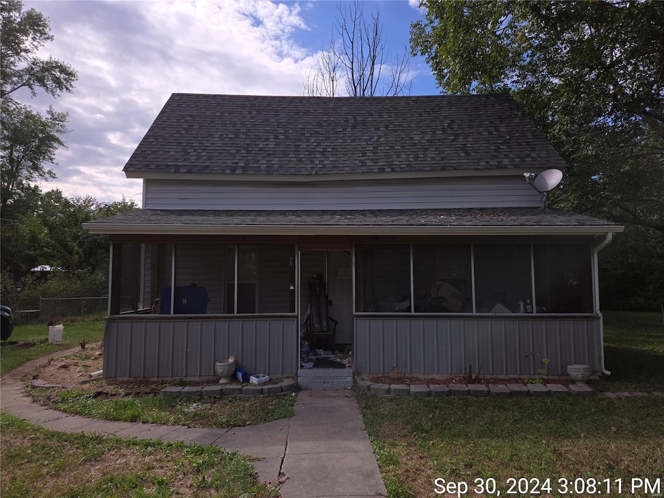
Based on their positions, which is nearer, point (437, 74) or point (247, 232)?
point (247, 232)

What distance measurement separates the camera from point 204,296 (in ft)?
25.7

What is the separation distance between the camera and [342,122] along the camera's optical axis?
11.4m

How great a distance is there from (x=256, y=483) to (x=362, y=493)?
98 cm

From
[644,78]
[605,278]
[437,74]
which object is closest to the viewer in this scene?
[644,78]

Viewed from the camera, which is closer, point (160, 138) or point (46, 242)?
point (160, 138)

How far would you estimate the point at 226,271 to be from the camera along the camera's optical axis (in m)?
9.34

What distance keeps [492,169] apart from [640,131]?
6.80 m

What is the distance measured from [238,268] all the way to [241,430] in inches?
170

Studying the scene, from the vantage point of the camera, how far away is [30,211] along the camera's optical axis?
22.8 metres

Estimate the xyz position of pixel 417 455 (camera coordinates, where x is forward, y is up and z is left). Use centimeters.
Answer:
(433, -217, -90)

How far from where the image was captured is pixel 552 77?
12.6 meters

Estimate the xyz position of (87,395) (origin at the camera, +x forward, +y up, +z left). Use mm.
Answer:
(6609, -2343, 3911)

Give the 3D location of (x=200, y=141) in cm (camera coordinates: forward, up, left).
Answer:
(1018, 265, 326)

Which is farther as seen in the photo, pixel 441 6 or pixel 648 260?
pixel 648 260

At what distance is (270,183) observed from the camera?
31.1 ft

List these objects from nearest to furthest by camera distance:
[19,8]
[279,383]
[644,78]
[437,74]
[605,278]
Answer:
1. [279,383]
2. [644,78]
3. [437,74]
4. [19,8]
5. [605,278]

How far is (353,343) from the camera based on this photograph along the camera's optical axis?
7.49 m

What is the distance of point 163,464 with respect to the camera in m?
4.21

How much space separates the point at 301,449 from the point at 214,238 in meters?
4.09

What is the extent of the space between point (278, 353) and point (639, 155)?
12670 mm

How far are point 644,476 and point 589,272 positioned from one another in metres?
4.31

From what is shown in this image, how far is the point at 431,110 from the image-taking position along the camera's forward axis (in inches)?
457
